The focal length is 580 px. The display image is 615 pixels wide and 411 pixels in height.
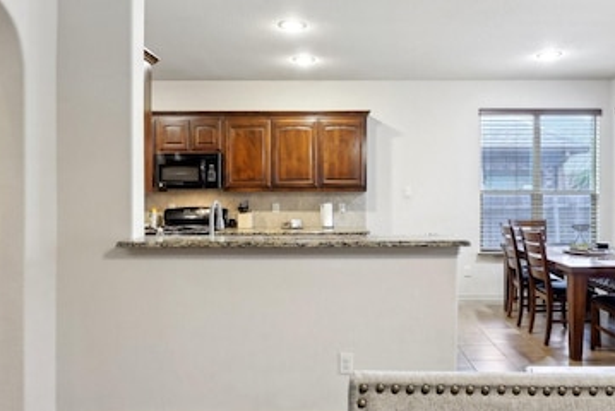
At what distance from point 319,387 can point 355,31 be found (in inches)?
109

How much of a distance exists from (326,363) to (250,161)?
3.41 m

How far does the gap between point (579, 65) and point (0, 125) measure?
5209mm

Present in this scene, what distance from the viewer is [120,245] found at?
10.4ft

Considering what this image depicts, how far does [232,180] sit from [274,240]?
3.16m

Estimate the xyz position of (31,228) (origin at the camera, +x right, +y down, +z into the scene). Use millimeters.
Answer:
(-1369, 115, 2962)

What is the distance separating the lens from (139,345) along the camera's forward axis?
10.4 feet

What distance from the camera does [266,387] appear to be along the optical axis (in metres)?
3.17

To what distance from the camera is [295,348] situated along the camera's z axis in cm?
316

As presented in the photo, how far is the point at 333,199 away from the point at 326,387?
3.57 metres

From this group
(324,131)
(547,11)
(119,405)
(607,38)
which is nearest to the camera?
(119,405)

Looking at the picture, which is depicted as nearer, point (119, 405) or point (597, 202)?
point (119, 405)

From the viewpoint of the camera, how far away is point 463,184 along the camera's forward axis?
6490mm

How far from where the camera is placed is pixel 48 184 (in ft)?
10.2

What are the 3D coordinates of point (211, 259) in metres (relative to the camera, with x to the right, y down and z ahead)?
(-0.51, 0.29, 3.16)

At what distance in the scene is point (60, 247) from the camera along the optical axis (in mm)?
3173

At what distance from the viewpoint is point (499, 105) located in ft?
21.2

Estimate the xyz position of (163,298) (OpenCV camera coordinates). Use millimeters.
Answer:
(-772, 504, 3170)

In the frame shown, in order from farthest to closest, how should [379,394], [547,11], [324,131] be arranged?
[324,131] > [547,11] > [379,394]

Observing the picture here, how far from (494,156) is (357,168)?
1.69m

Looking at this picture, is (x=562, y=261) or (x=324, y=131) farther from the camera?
(x=324, y=131)

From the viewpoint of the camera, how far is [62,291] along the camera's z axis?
3.18 m

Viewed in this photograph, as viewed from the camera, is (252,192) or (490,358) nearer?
(490,358)
